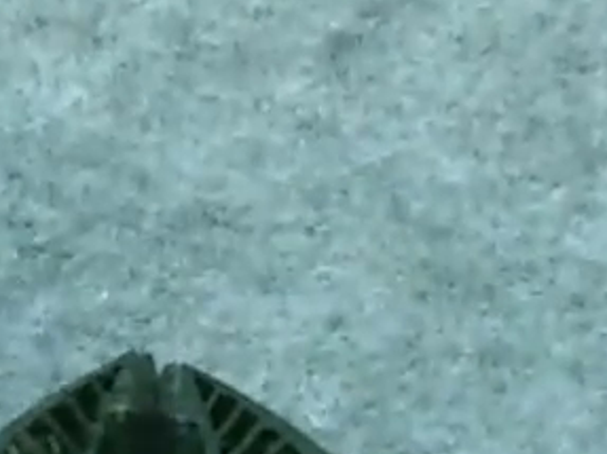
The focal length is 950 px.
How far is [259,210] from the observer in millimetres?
145

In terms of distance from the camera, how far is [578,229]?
14.9 centimetres

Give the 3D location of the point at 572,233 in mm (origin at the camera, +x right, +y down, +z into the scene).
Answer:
(40, 1, 148)

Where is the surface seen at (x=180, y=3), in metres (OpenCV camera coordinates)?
(-0.019, -0.035, 0.147)

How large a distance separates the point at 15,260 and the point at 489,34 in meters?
0.081

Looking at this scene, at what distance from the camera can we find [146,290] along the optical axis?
14.1cm

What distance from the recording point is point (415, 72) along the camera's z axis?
14.9 centimetres

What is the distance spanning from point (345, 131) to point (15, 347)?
5.9cm

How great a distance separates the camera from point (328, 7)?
0.149 m

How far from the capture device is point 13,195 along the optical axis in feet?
0.464

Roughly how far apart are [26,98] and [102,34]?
0.015 metres

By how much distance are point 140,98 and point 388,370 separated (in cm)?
5.6

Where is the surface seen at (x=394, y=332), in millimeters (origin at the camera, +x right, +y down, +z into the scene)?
(13, 16, 144)

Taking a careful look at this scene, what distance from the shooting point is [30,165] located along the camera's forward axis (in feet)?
0.466

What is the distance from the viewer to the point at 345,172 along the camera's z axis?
147 mm

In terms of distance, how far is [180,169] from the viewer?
0.473ft

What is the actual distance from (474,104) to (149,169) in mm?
51
